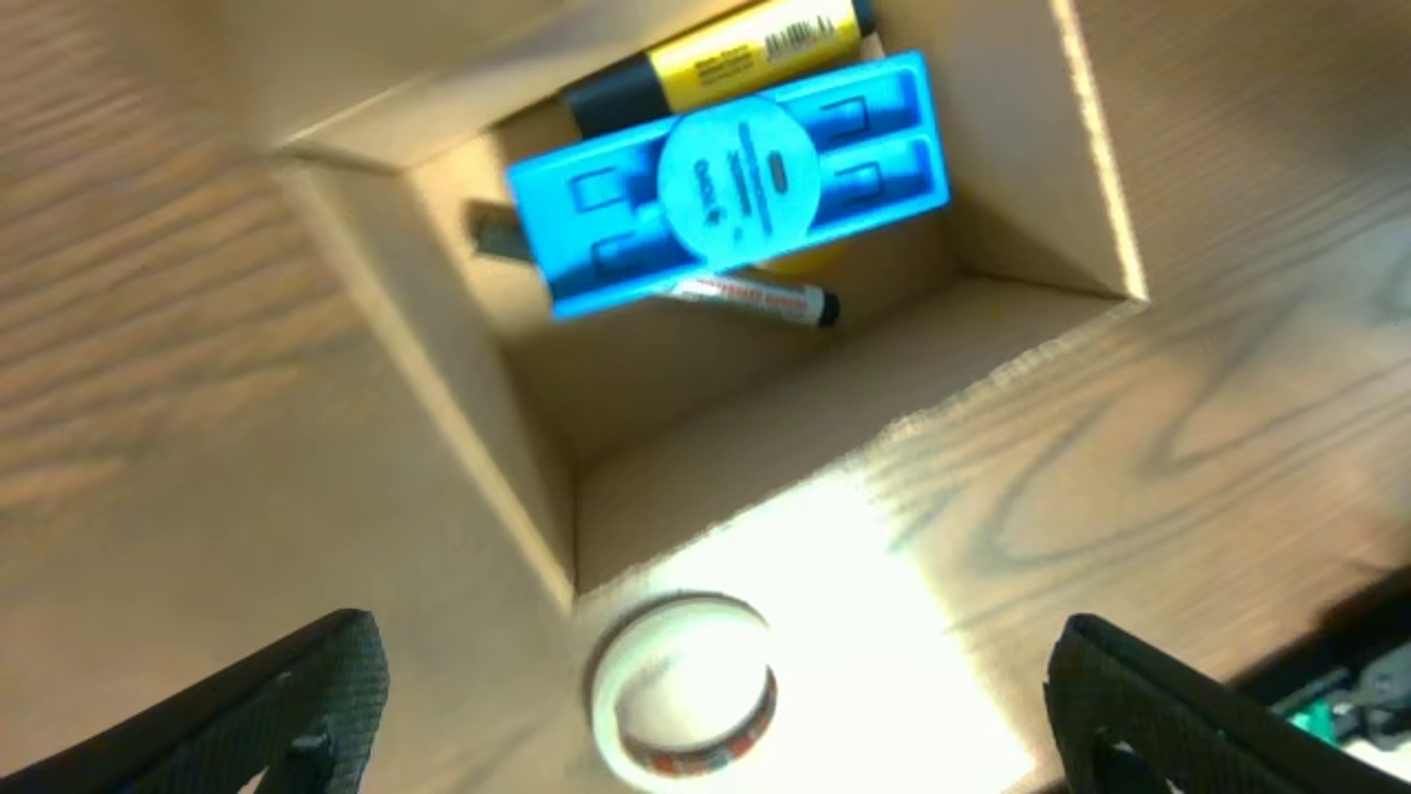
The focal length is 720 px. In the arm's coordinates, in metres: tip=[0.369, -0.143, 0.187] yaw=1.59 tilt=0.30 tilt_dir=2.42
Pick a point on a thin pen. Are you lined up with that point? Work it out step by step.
Thin pen: pixel (750, 296)
Going straight down, the gripper lands at: (604, 368)
Error right in the image ≈ 0.055 m
Error up in the image ≈ 0.029 m
Image right, in the arm's axes = (cos(yaw), sin(yaw)) = (cos(1.59), sin(1.59)) = (-0.019, 1.000)
Image up, in the arm's axes = (-sin(yaw), cos(yaw)) = (-1.000, -0.019)
Move = error right * image right + error up * image up = 0.055 * (-0.019, 1.000) + 0.029 * (-1.000, -0.019) = (-0.030, 0.054) m
New position = tip + move = (0.369, -0.143) + (-0.030, 0.054) = (0.339, -0.089) m
Length of the move = sqrt((-0.030)^2 + 0.054^2) = 0.062 m
Lined up (within 0.02 m)? 0.062 >= 0.02, so no
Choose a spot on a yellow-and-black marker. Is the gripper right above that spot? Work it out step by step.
Yellow-and-black marker: pixel (728, 45)
Going straight down, the gripper lands at: (604, 368)
Error right in the image ≈ 0.043 m
Error up in the image ≈ 0.115 m
Image right, in the arm's axes = (cos(yaw), sin(yaw)) = (cos(1.59), sin(1.59)) = (-0.019, 1.000)
Image up, in the arm's axes = (-sin(yaw), cos(yaw)) = (-1.000, -0.019)
Move = error right * image right + error up * image up = 0.043 * (-0.019, 1.000) + 0.115 * (-1.000, -0.019) = (-0.116, 0.041) m
New position = tip + move = (0.369, -0.143) + (-0.116, 0.041) = (0.253, -0.102) m
Length of the move = sqrt((-0.116)^2 + 0.041^2) = 0.123 m
Lined up (within 0.02 m)? 0.123 >= 0.02, so no
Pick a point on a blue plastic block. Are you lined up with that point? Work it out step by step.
Blue plastic block: pixel (733, 181)
Going straight down, the gripper lands at: (604, 368)
Error right in the image ≈ 0.039 m
Error up in the image ≈ 0.068 m
Image right, in the arm's axes = (cos(yaw), sin(yaw)) = (cos(1.59), sin(1.59)) = (-0.019, 1.000)
Image up, in the arm's axes = (-sin(yaw), cos(yaw)) = (-1.000, -0.019)
Move = error right * image right + error up * image up = 0.039 * (-0.019, 1.000) + 0.068 * (-1.000, -0.019) = (-0.069, 0.038) m
New position = tip + move = (0.369, -0.143) + (-0.069, 0.038) = (0.300, -0.105) m
Length of the move = sqrt((-0.069)^2 + 0.038^2) = 0.079 m
Lined up (within 0.02 m)? 0.079 >= 0.02, so no
